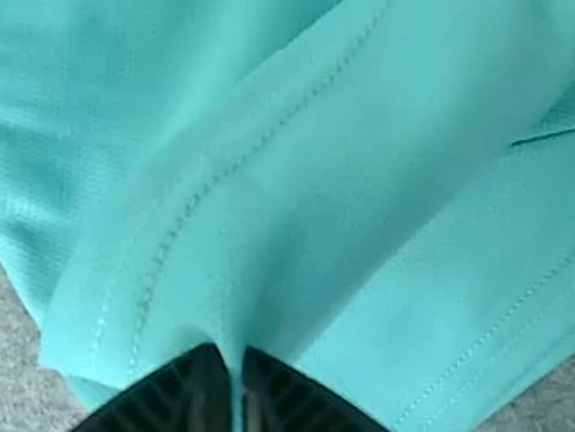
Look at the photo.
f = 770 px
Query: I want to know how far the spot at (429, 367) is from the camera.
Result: about 22 cm
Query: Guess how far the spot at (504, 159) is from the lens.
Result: about 20 cm
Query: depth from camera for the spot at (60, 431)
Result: about 24 cm
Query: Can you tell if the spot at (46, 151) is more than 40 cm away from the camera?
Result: no
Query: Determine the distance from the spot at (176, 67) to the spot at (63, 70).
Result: about 3 cm
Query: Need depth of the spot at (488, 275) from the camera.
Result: about 21 cm
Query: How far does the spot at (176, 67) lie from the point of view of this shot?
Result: about 19 cm
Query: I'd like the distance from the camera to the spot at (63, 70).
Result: about 19 cm
